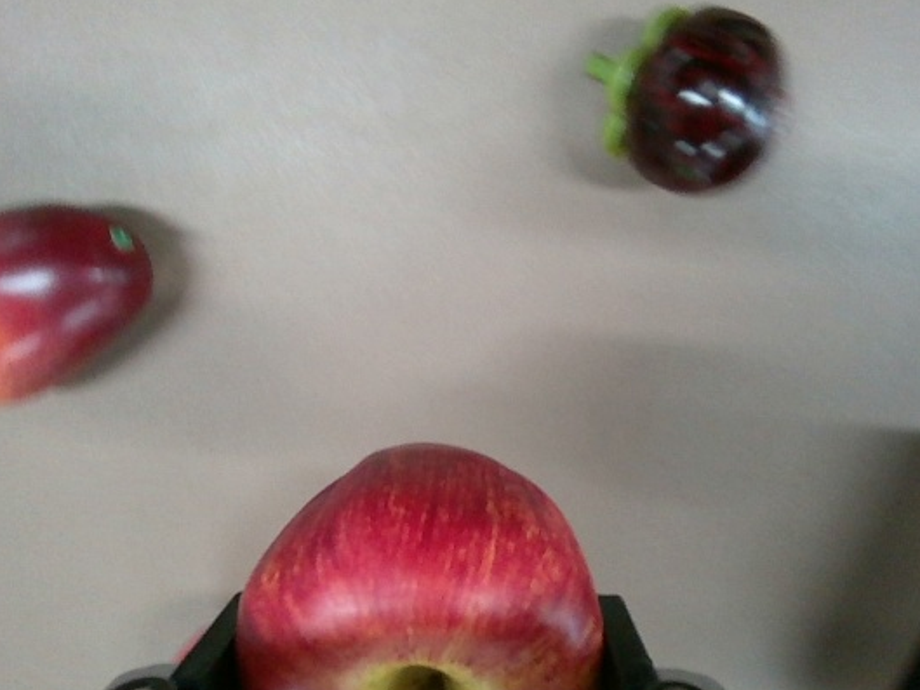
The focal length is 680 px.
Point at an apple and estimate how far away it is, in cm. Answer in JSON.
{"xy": [420, 626], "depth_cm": 11.1}
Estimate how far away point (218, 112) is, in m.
0.281
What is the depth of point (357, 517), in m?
0.118
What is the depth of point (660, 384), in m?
0.308
